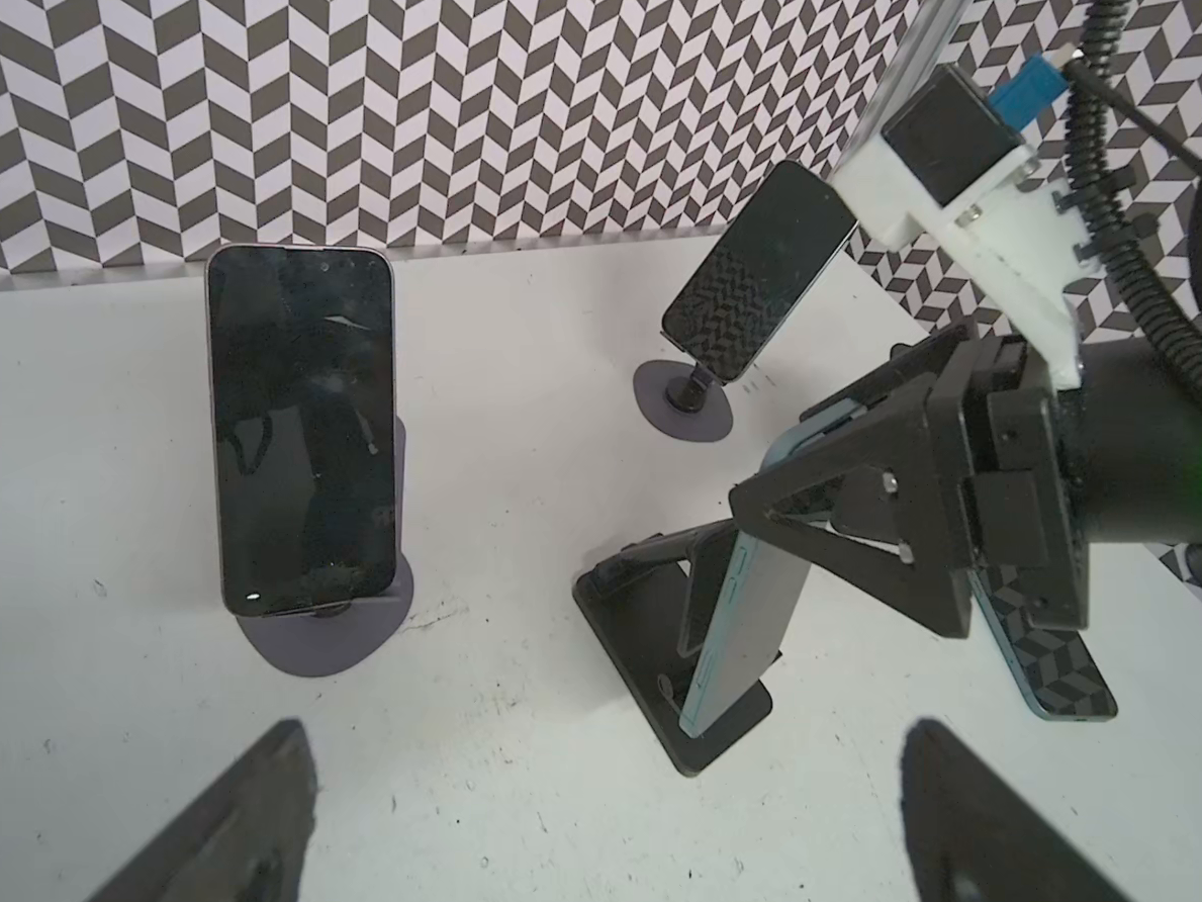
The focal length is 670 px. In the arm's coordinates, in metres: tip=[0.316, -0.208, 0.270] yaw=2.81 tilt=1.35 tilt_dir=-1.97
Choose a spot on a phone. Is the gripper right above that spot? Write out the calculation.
Phone: pixel (735, 627)
Where the gripper would land: below the image
Error right in the image ≈ 0.101 m
Error up in the image ≈ 0.107 m
Image right, in the arm's axes = (cos(yaw), sin(yaw)) = (cos(2.81), sin(2.81)) = (-0.946, 0.326)
Image up, in the arm's axes = (-sin(yaw), cos(yaw)) = (-0.326, -0.946)
Move = error right × image right + error up × image up = 0.101 × (-0.946, 0.326) + 0.107 × (-0.326, -0.946) = (-0.130, -0.068) m
Target = tip + move = (0.316, -0.208) + (-0.130, -0.068) = (0.186, -0.276) m
Distance to move = √((-0.130)² + (-0.068)²) = 0.147 m
Lined up (within 0.02 m)? 0.147 ≥ 0.02, so no
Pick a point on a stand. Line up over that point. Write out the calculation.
Stand: pixel (642, 627)
Where the gripper would land: below the image
Error right in the image ≈ 0.105 m
Error up in the image ≈ 0.169 m
Image right, in the arm's axes = (cos(yaw), sin(yaw)) = (cos(2.81), sin(2.81)) = (-0.946, 0.326)
Image up, in the arm's axes = (-sin(yaw), cos(yaw)) = (-0.326, -0.946)
Move = error right × image right + error up × image up = 0.105 × (-0.946, 0.326) + 0.169 × (-0.326, -0.946) = (-0.154, -0.126) m
Target = tip + move = (0.316, -0.208) + (-0.154, -0.126) = (0.162, -0.334) m
Distance to move = √((-0.154)² + (-0.126)²) = 0.199 m
Lined up before moving (within 0.02 m)? 0.199 ≥ 0.02, so no
